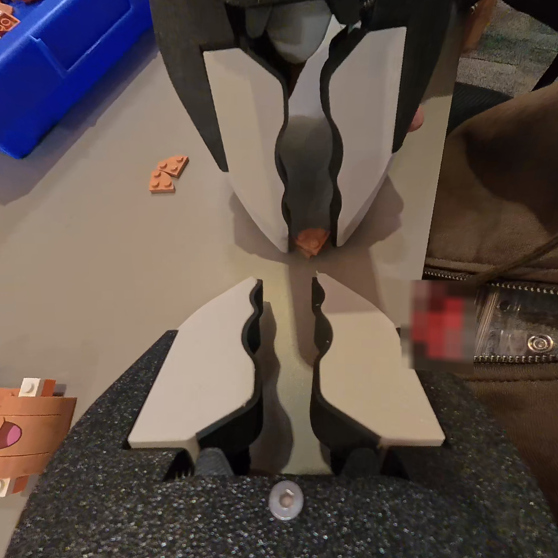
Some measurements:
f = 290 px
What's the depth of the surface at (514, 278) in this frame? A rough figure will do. The depth is 14 centimetres.
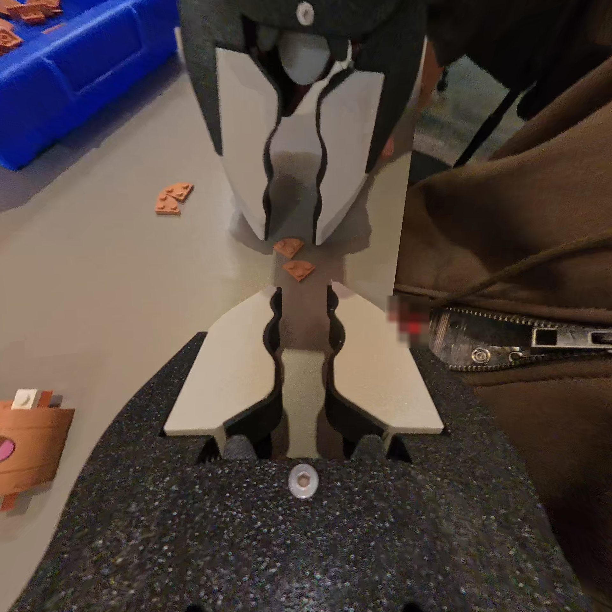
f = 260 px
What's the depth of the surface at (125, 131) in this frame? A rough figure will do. The depth is 20 centimetres.
